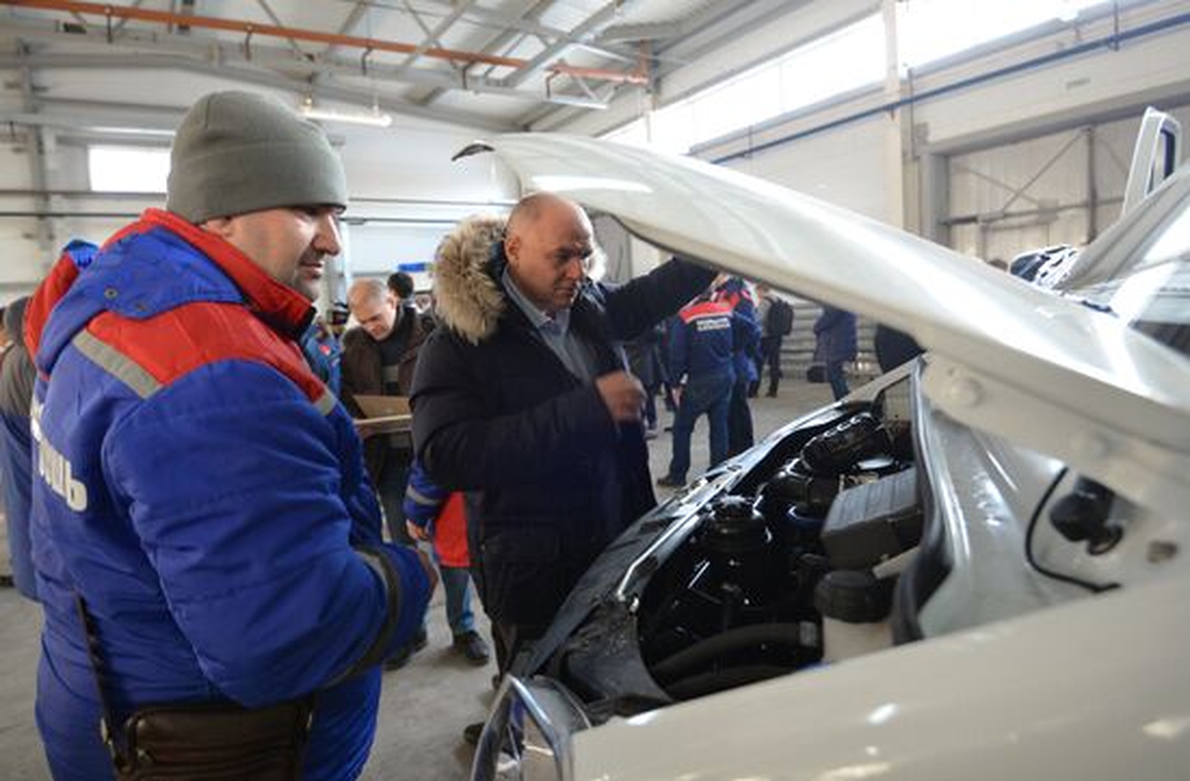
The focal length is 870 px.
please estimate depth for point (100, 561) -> Somewhere near 130.2 centimeters.
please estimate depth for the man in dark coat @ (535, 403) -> Somewhere near 210.5 centimeters.
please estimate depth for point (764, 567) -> Somewhere near 187.3 centimeters.
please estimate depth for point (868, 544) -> Somewhere near 145.0 centimeters.
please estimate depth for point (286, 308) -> Somewhere near 143.1 centimeters.
